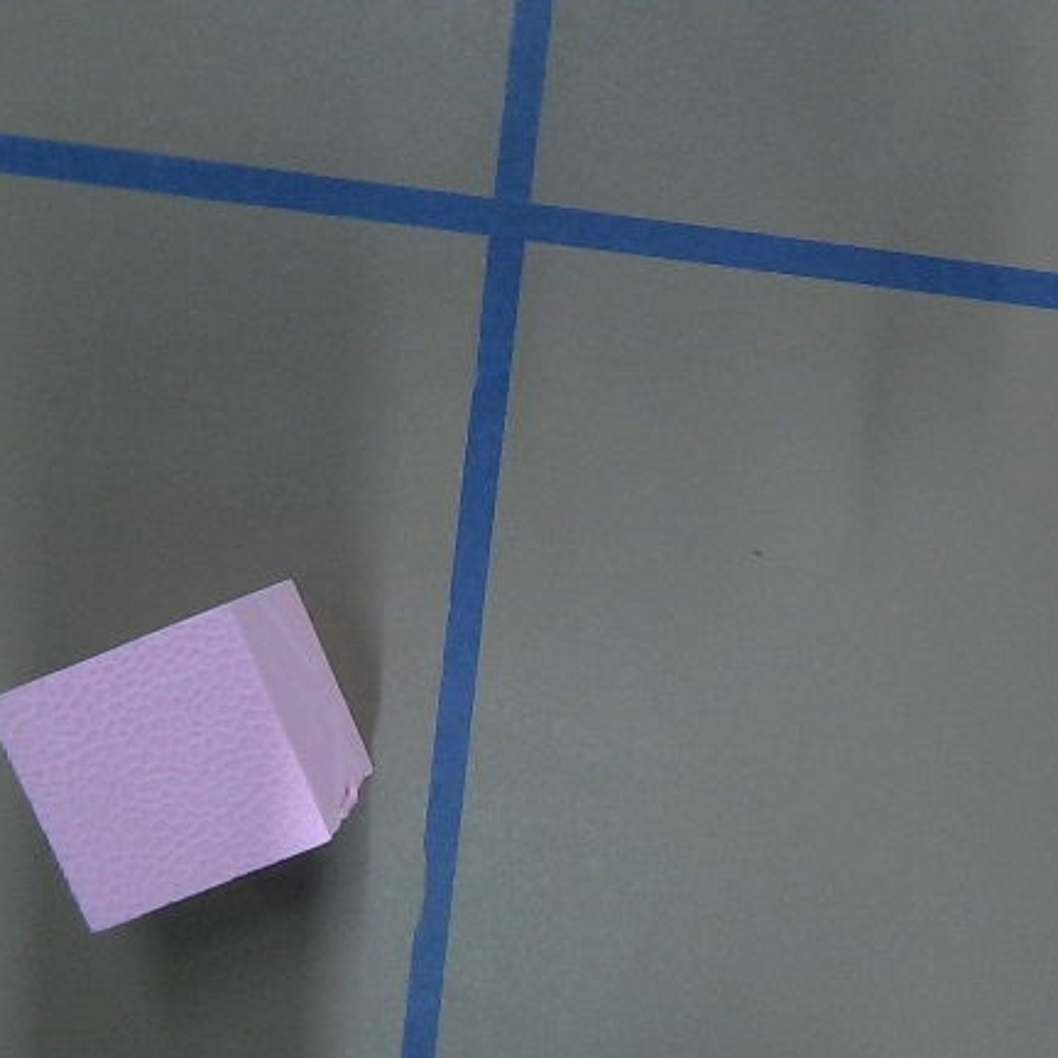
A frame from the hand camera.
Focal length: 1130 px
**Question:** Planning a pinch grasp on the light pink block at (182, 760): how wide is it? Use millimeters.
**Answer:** 82 mm

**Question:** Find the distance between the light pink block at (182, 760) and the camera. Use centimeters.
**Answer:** 26.3 cm

